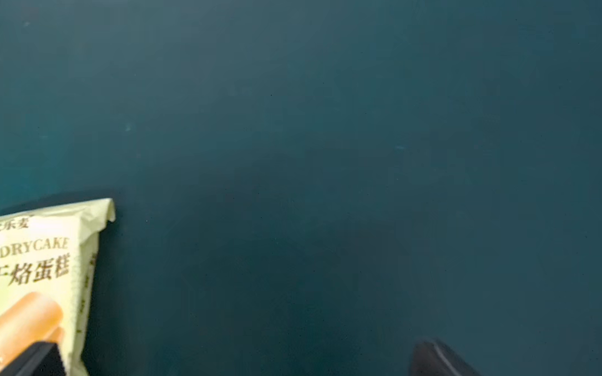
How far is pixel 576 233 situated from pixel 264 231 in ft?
0.403

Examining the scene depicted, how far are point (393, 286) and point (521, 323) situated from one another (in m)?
0.045

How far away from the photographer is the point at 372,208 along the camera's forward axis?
16.9cm

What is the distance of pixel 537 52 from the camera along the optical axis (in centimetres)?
20.4

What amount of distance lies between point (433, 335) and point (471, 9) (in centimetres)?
15.2

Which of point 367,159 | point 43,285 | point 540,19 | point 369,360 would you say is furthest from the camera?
point 540,19

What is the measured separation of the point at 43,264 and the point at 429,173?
0.162 m

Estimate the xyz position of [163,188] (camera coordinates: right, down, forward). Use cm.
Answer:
(-6.2, 0.0, 16.0)

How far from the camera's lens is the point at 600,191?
0.183 m

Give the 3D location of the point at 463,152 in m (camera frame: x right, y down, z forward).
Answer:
(0.068, -0.015, 0.182)

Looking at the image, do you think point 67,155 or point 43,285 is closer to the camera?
point 43,285

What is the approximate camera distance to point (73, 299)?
0.124 metres

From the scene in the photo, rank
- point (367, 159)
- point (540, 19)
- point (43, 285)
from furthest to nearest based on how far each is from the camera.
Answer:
point (540, 19) → point (367, 159) → point (43, 285)

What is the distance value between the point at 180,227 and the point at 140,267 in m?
0.023

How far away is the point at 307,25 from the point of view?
196 mm

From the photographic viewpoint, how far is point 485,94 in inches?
7.61

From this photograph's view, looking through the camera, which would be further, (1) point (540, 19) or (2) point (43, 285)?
(1) point (540, 19)

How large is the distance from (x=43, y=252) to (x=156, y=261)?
0.144 ft

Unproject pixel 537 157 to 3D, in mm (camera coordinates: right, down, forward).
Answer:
(98, -13, 185)

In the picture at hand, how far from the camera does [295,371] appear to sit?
5.73 inches

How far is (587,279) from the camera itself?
0.170m

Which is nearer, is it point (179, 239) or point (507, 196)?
point (179, 239)

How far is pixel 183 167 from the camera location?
0.538 ft
